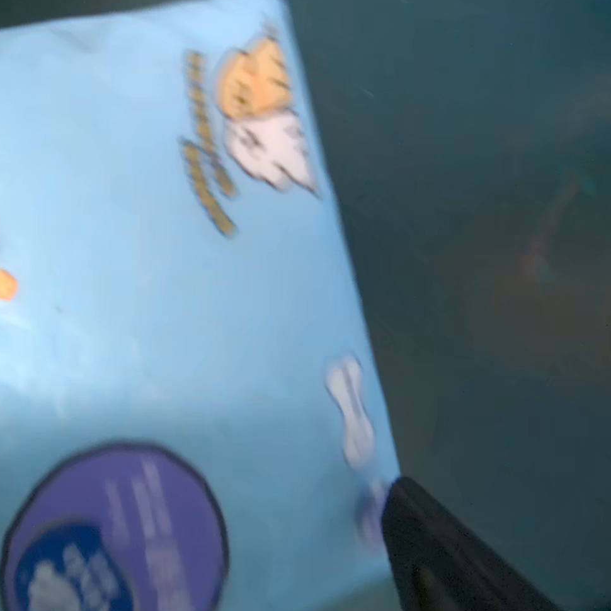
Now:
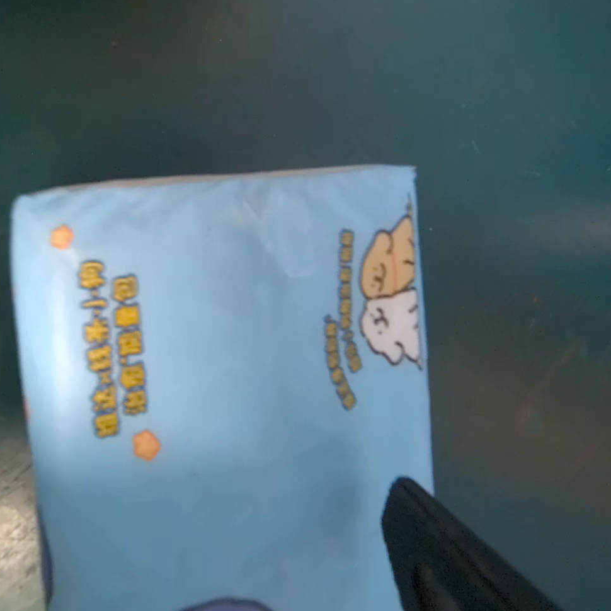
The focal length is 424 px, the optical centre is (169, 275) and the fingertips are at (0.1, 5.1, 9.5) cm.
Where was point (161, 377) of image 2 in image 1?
[7, 215]
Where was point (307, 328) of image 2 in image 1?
[161, 151]
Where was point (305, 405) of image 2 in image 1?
[177, 241]
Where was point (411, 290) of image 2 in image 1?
[290, 114]
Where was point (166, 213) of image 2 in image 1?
out of view
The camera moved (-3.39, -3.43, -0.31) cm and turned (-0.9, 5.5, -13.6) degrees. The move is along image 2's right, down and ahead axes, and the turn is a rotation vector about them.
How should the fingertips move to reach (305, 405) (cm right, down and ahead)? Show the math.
Match in image 1: (177, 241)
Lens distortion: small
With the camera's turn undone = (177, 241) rotated by (0.9, -5.5, 13.6) degrees = (145, 232)
Disparity in y = 232 − 405 = -173 px
Pixels from centre = 232 − 275 = -43 px
Depth = (focal length × move down − pixels from centre × move ahead) / disparity = (424 × (-3.43) − (-43) × (-0.31)) / (-173) = (-1454.32 − 13.33) / (-173) = -1467.65 / (-173) = 8.5 cm
Right of the camera ≈ 2.7 cm
Down from the camera ≈ 2.4 cm
From the fingertips = (right, down, depth) − fingertips = (2.7, 2.4, 8.5) − (0.1, 5.1, 9.5) = (2.6, -2.7, -1.0) cm
Between the fingers? no
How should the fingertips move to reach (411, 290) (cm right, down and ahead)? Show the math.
Match in image 1: (290, 114)
Lens distortion: small
With the camera's turn undone = (290, 114) rotated by (0.9, -5.5, 13.6) degrees = (282, 138)
Disparity in y = 138 − 290 = -152 px
Pixels from centre = 138 − 275 = -137 px
Depth = (focal length × move down − pixels from centre × move ahead) / disparity = (424 × (-3.43) − (-137) × (-0.31)) / (-152) = (-1454.32 − 42.47) / (-152) = -1496.79 / (-152) = 9.8 cm
Right of the camera = (x − centre x) × depth / focal length = (411 − 169) × 9.8 / 424 = 5.6 cm
Down from the camera = (y − centre y) × depth / focal length = (290 − 275) × 9.8 / 424 = 0.3 cm
From the fingertips = (right, down, depth) − fingertips = (5.6, 0.3, 9.8) − (0.1, 5.1, 9.5) = (5.5, -4.8, 0.3) cm
Between the fingers? no
